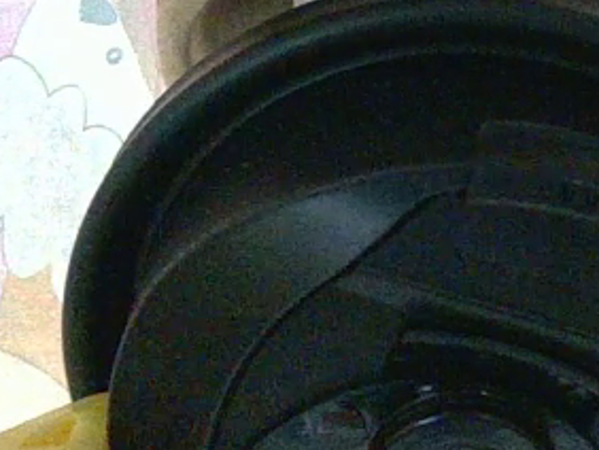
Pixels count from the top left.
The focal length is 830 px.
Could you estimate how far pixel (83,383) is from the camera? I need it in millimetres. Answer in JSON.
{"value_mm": 102}

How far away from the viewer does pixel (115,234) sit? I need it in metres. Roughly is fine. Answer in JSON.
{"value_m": 0.09}

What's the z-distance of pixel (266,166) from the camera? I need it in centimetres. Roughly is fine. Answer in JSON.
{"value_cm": 7}

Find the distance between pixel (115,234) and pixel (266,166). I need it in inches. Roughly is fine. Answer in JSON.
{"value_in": 1}

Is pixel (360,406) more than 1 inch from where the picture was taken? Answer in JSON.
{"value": true}

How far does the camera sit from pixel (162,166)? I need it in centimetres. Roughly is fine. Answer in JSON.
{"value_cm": 9}

